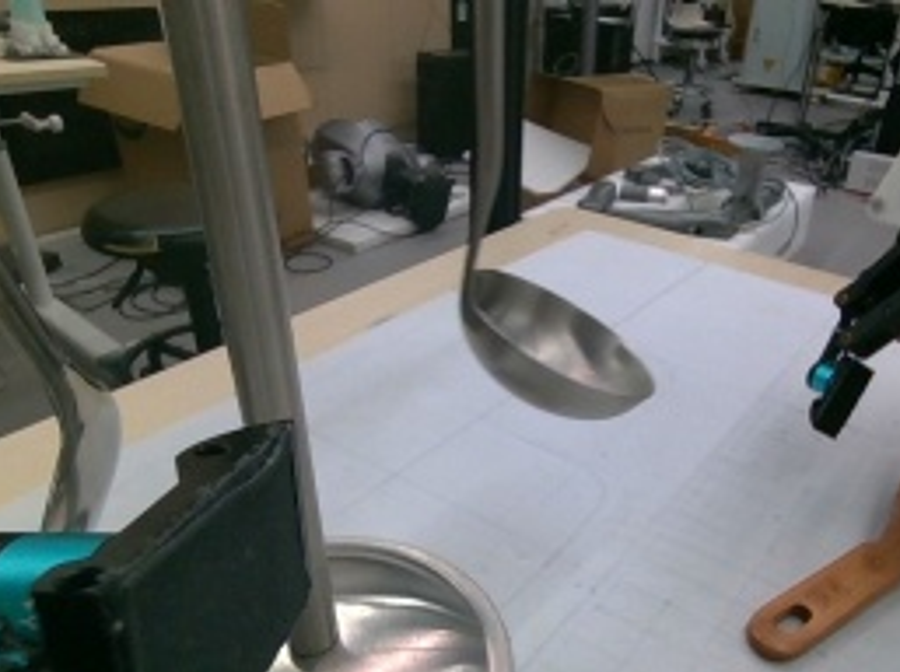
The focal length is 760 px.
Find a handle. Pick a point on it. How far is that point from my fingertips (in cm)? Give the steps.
Where the fingertips would meet: at (618, 469), depth ≈ 11.4 cm
Handle: at (817, 603), depth ≈ 32.3 cm
Ahead = object depth - fingertip depth = 32.3 - 11.4 = 20.9 cm
Right of the fingertips ≈ 10.3 cm
Down from the fingertips ≈ 7.1 cm
Distance = √(ahead² + right² + down²) = √(20.9² + 10.3² + 7.1²) = 24.4 cm
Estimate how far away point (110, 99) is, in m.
2.06
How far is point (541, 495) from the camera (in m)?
0.39
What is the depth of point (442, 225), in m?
2.55
